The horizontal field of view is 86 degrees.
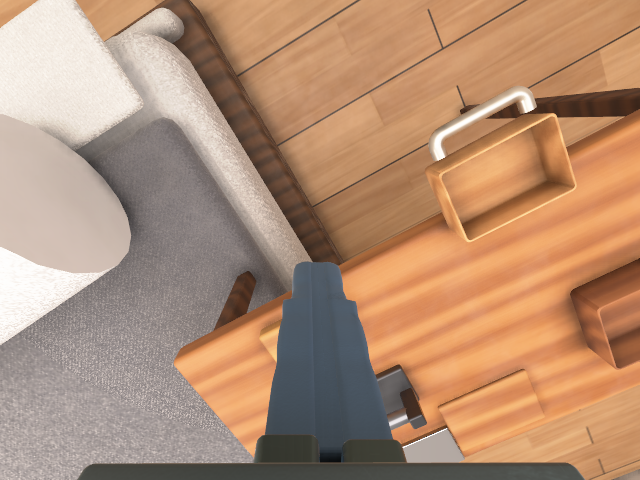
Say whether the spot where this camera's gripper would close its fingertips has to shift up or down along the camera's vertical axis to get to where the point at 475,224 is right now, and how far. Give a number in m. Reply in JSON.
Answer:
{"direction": "up", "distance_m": 0.037}

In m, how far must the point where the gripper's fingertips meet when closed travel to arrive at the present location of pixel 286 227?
0.762

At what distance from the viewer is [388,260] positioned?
1.461 ft

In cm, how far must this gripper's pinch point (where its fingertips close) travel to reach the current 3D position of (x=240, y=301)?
51.1

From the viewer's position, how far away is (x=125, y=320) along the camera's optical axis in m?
0.797

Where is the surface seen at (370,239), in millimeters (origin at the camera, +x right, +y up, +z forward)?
(187, 2, 1265)

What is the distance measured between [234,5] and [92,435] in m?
1.263

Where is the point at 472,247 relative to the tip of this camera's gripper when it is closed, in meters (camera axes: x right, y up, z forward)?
(0.200, 0.009, 0.277)

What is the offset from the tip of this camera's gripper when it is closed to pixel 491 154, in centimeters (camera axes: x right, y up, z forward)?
(20.4, 11.9, 23.5)

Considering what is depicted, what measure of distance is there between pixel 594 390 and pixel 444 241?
1.190 ft

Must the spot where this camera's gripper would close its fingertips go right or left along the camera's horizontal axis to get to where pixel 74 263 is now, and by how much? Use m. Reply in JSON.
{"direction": "left", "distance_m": 0.366}

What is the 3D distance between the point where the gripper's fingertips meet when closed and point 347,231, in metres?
1.090

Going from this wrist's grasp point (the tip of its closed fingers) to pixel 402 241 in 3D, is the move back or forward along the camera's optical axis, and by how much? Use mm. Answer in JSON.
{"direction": "forward", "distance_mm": 278}

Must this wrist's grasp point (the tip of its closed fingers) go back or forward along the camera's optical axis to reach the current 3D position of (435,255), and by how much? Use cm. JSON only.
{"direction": "forward", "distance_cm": 27.8}

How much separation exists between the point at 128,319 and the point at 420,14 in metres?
1.171

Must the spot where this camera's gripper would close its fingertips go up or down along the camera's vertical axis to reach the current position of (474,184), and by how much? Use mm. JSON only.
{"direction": "up", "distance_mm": 86}

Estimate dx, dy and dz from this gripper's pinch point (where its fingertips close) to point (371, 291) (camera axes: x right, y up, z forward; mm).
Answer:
(71, -51, 292)

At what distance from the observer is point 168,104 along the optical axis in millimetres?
722

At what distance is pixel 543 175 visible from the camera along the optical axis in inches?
16.25

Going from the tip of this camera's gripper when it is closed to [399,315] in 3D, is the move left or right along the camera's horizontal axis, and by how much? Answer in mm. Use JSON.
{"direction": "right", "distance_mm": 112}
